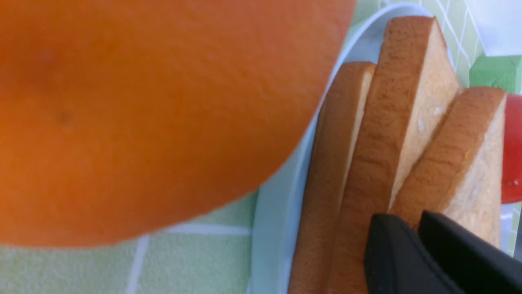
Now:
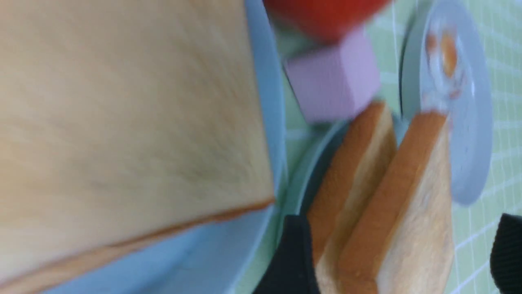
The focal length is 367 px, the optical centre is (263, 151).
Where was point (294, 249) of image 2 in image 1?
on the gripper
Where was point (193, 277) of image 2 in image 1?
out of view
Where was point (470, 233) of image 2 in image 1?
out of view
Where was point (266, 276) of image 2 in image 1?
on the gripper
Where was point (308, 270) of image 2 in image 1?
on the gripper
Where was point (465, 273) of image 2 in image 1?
out of view
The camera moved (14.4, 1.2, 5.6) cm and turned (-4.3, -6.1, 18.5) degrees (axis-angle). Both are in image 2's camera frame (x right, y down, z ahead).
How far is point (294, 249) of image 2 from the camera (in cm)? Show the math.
In image 1: it moves with the camera, so can't triangulate
Estimated depth ≈ 9.4 cm
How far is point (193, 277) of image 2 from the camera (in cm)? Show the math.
In image 1: out of view, so can't triangulate
Estimated depth ≈ 15.1 cm
